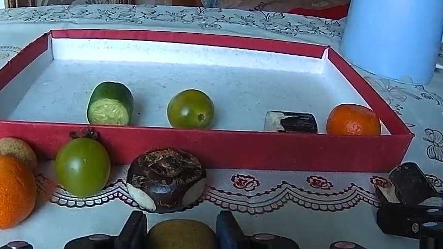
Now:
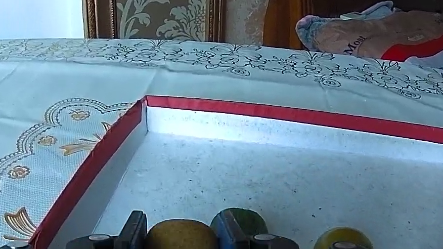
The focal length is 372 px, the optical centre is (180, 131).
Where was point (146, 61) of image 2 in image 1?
[56, 19]
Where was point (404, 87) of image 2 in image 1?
[283, 29]
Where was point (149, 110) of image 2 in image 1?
[53, 41]
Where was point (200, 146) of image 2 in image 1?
[93, 65]
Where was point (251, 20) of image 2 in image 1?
out of view
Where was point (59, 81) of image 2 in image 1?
out of view
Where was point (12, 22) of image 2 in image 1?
out of view
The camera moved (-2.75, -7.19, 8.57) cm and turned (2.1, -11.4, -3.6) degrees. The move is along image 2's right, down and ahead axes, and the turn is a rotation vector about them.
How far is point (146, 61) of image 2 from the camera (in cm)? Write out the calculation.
In image 1: (56, 19)
Lens distortion: too large to triangulate
Depth by eye ≈ 51.0 cm
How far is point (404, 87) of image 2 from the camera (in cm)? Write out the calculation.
In image 1: (283, 29)
Lens distortion: too large to triangulate
Depth by eye ≈ 45.9 cm
